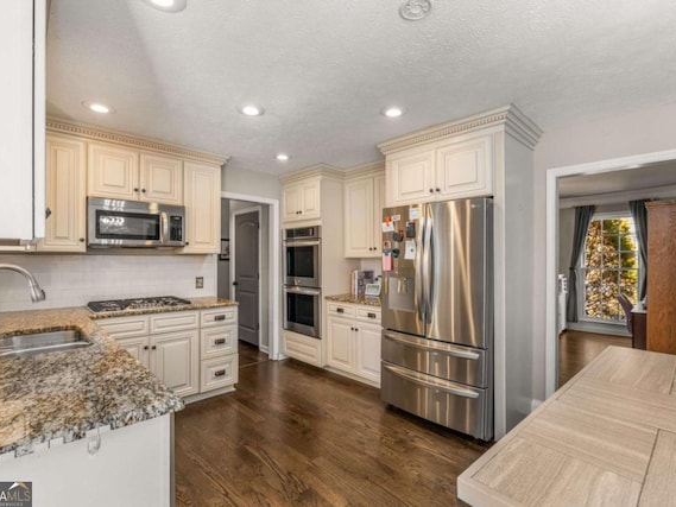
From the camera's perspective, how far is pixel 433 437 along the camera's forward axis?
2523 millimetres

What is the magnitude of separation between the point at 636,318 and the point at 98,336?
5.79 m

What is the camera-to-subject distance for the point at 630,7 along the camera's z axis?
145 cm

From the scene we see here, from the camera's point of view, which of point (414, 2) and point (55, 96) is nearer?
point (414, 2)

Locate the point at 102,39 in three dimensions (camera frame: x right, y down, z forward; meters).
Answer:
(-1.13, -1.03, 1.65)

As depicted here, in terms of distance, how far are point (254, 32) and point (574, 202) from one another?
21.1 feet

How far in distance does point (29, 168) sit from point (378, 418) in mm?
2733

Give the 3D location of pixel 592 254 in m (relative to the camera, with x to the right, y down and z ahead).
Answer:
(4.65, 0.02, 6.34)

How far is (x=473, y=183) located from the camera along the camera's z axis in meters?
2.54

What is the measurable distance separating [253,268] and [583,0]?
4296 mm

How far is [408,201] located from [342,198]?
4.41 ft

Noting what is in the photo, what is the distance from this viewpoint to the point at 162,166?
3144 mm

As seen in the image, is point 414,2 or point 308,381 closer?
point 414,2

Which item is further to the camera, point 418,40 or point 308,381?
point 308,381

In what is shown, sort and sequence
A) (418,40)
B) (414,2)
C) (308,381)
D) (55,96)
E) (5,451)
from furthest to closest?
(308,381) > (55,96) > (418,40) > (414,2) > (5,451)

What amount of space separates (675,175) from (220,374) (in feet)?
19.3

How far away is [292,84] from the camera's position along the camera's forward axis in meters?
2.11

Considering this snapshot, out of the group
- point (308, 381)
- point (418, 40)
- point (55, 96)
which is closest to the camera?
point (418, 40)

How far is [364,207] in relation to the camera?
393cm

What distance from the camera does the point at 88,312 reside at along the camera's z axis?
2.59m

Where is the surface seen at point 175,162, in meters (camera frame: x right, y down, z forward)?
(-1.52, -0.86, 3.22)

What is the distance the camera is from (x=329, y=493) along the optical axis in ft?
6.29

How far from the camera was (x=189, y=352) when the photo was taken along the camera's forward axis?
300cm
